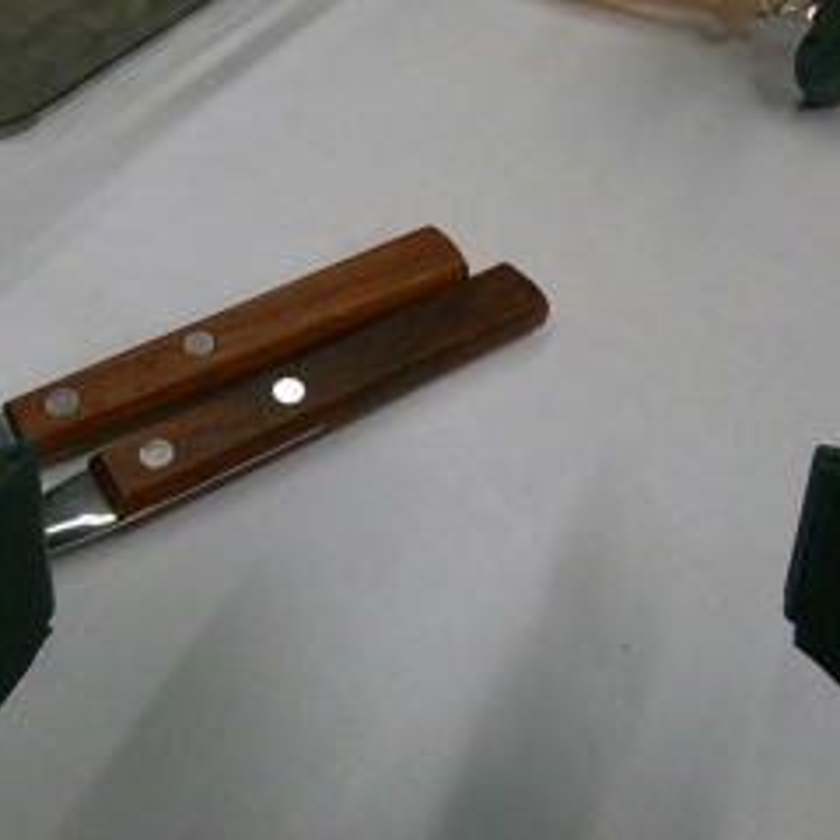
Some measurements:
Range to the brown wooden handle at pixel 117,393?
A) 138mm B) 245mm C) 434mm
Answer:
A) 138mm
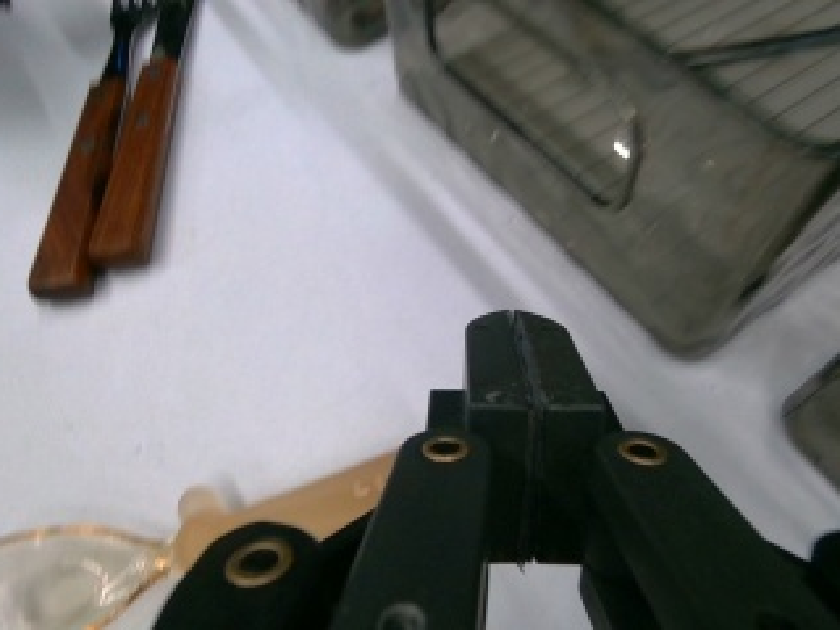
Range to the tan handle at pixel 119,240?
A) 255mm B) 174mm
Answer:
B) 174mm
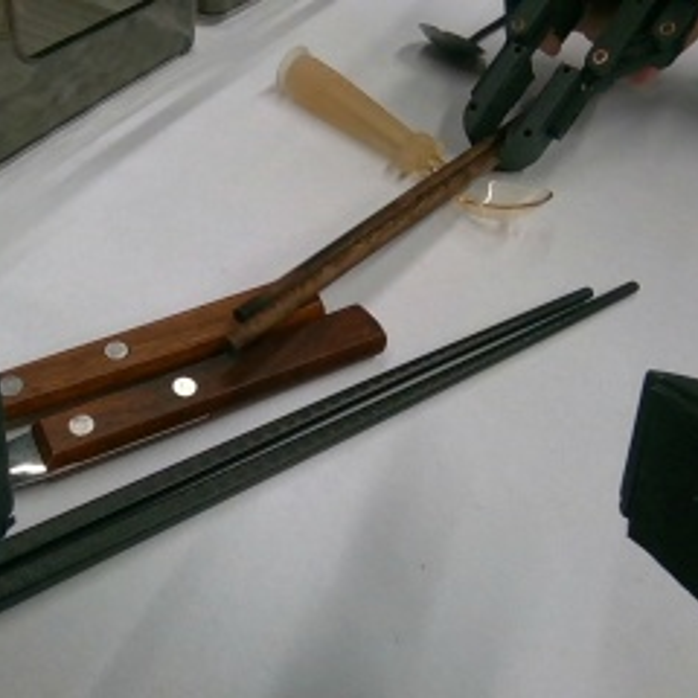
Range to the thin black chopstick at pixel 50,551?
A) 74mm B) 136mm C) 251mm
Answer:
B) 136mm
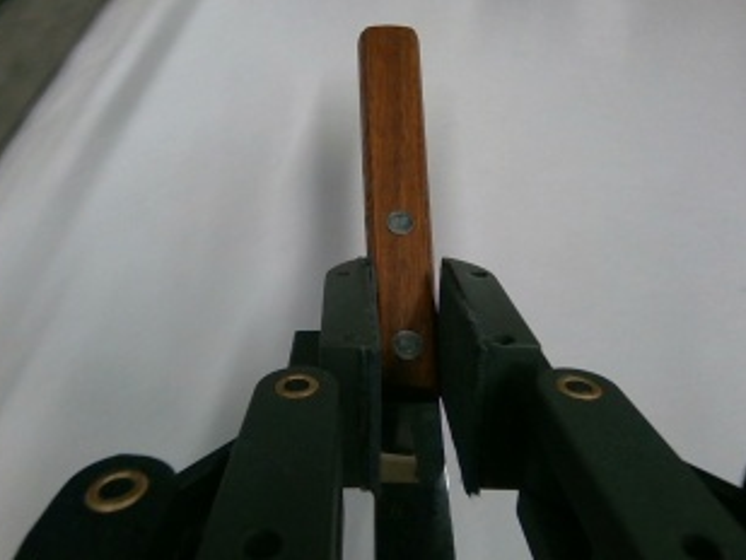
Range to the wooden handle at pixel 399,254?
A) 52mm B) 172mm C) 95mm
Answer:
C) 95mm
